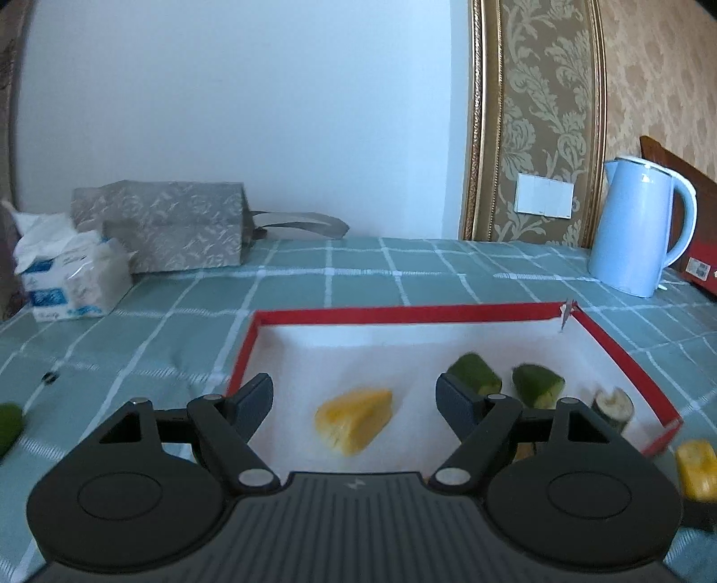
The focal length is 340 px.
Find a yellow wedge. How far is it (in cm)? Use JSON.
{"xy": [353, 419], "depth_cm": 17.7}
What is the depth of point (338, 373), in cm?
25.4
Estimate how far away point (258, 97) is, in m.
0.602
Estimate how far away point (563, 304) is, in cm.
30.4
